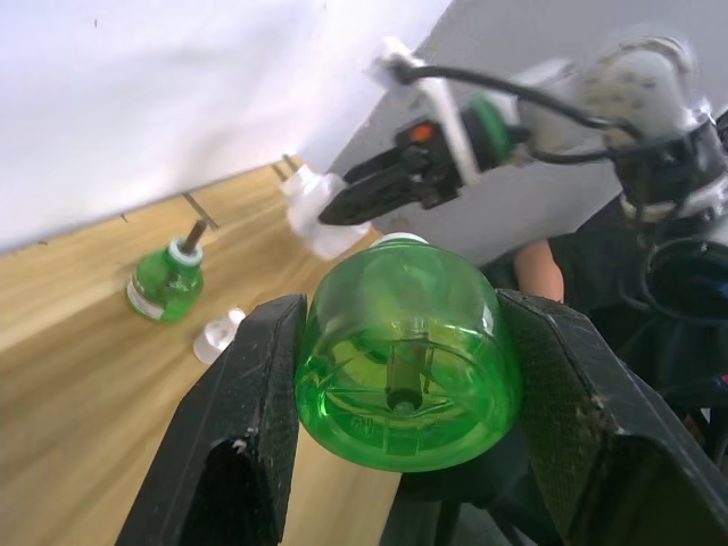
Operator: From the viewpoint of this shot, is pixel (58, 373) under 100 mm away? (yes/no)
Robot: no
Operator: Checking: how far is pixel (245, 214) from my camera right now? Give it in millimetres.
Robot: 451 mm
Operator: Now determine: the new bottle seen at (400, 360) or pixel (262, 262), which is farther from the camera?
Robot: pixel (262, 262)
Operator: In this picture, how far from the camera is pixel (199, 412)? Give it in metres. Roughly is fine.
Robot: 0.06 m
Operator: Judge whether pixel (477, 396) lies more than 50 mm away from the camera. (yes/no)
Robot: yes
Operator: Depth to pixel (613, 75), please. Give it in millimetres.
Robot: 265 mm
